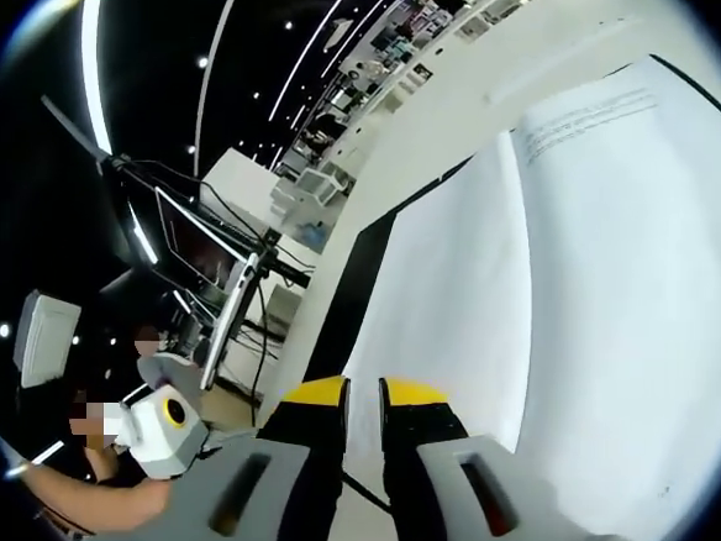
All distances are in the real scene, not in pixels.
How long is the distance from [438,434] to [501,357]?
6.0cm

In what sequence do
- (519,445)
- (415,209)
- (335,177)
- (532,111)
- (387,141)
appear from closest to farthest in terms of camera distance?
(519,445) → (532,111) → (415,209) → (387,141) → (335,177)

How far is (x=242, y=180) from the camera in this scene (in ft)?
13.117

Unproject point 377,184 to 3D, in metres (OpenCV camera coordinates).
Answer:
(0.034, -0.176, 0.514)

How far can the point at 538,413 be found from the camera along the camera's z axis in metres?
0.077

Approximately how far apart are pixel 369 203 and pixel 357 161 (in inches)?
92.23

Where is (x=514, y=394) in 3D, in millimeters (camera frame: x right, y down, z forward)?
(69, 56, 93)

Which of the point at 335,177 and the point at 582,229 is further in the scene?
the point at 335,177

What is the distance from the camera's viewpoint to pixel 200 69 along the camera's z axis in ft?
6.203

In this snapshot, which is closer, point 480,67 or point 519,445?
point 519,445

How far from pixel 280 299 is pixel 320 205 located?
6.014 ft

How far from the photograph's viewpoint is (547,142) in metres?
0.137

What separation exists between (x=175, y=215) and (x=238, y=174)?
169.09 inches

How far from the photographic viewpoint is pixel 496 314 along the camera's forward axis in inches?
4.97

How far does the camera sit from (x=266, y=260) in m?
0.515

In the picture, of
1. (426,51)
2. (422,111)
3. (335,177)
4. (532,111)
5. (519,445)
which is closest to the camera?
(519,445)

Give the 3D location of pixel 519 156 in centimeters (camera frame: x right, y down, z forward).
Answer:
(12.3, -8.8, 16.1)

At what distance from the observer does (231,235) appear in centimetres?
45.2

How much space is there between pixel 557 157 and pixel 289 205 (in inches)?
153.50

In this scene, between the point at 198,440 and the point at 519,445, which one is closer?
the point at 519,445

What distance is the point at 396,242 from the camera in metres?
0.295

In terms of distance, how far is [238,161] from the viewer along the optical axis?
406.3cm

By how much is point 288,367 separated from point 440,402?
14.24 inches
